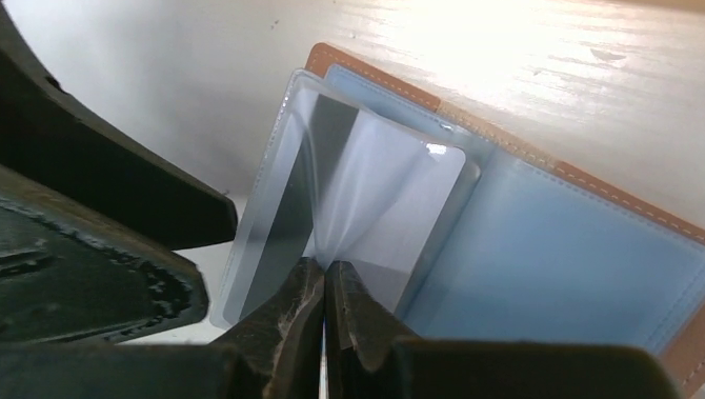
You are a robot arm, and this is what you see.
depth check: the point at x=115, y=331 beyond the point at x=477, y=331? Yes or no? No.
Tell me how far it is between the point at x=542, y=272 and the point at x=115, y=331. Measure in cm. Around 12.5 centimetres.
Distance from camera to the point at x=697, y=313: does it exceed 6 centimetres? Yes or no? Yes.
distance from camera to the point at x=390, y=318 (cm)? Around 9.4 centimetres.
